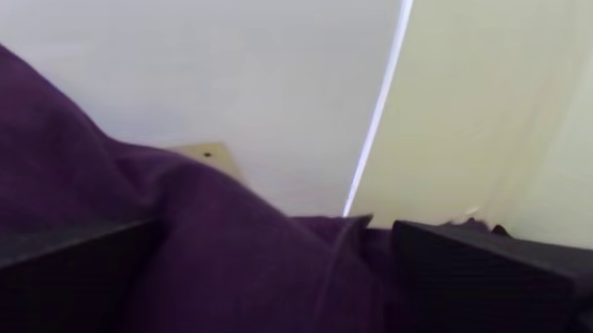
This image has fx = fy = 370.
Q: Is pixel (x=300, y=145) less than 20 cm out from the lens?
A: No
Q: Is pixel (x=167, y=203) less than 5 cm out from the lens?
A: No
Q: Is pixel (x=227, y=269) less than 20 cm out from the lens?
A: Yes
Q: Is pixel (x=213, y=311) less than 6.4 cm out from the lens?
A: No
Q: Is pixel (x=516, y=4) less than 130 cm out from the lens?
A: Yes
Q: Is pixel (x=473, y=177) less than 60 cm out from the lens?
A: No
